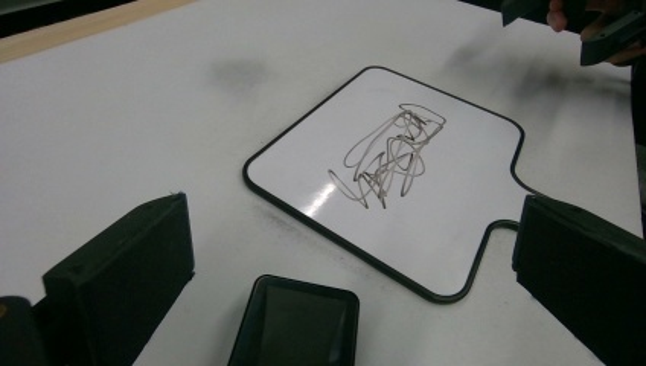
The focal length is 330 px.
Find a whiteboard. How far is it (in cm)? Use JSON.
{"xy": [459, 214], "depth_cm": 22.0}
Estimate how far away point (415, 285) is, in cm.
18.2
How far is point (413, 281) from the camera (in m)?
0.183
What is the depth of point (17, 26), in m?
0.352
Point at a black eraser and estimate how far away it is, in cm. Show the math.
Pixel: (296, 321)
Opposite edges: (243, 320), (357, 320)
Size in pixels = 357 - 243 = 114 px
True size ≈ 4.8 cm
Depth = focal length · true size / size in pixels = 330 · 4.8 / 114 = 13.9 cm
